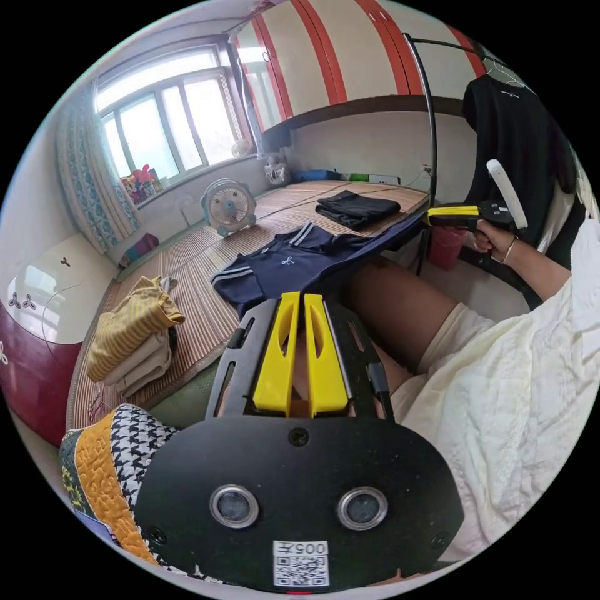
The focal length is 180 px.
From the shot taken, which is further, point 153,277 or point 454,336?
point 153,277

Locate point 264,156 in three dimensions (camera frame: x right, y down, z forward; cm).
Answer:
(-43.7, -170.9, 159.3)

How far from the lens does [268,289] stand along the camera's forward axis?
56.6 cm

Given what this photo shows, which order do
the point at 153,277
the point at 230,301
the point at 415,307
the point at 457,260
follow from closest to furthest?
the point at 415,307, the point at 230,301, the point at 153,277, the point at 457,260

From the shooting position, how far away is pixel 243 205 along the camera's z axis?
3.117 ft

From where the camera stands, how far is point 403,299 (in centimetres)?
35.6

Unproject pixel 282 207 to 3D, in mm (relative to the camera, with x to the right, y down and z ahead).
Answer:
(-141, -696, 1165)

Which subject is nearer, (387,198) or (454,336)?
(454,336)

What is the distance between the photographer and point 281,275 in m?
0.604

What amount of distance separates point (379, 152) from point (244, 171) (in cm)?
152.2

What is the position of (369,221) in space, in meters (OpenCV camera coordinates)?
(0.303, -0.369, 0.708)

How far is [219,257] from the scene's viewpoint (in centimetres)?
79.5

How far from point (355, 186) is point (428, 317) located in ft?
4.607

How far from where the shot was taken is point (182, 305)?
60.2 cm

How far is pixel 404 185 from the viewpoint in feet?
4.089

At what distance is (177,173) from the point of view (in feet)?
4.658

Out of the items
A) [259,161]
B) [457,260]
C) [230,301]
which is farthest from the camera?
[259,161]

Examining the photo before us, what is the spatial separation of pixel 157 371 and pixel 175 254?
1.087m

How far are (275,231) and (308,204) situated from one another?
0.400 m

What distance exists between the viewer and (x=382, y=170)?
130.9cm

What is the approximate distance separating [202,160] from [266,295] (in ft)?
7.628

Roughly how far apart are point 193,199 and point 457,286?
2.700 m
